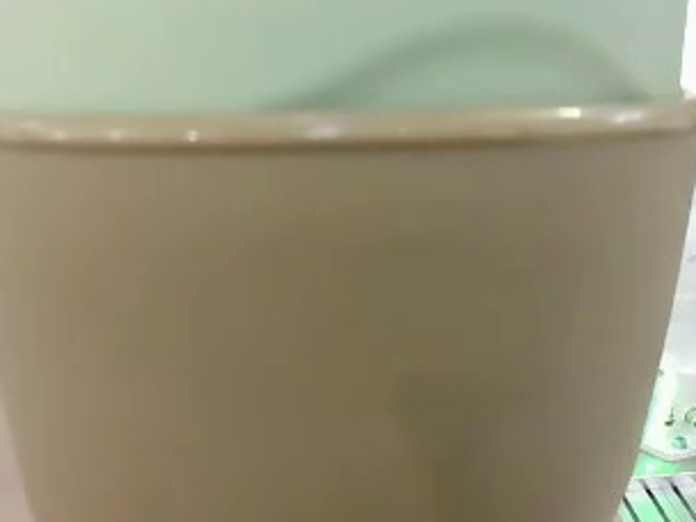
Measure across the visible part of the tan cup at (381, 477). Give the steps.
True size ≈ 6.2 cm
Endpoints: (28, 485), (628, 473)
Size in the image = √((628 - 28)² + (485 - 473)²) = 600 px
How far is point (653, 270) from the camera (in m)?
0.067
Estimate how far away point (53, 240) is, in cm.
6.4
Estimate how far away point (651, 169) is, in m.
0.061
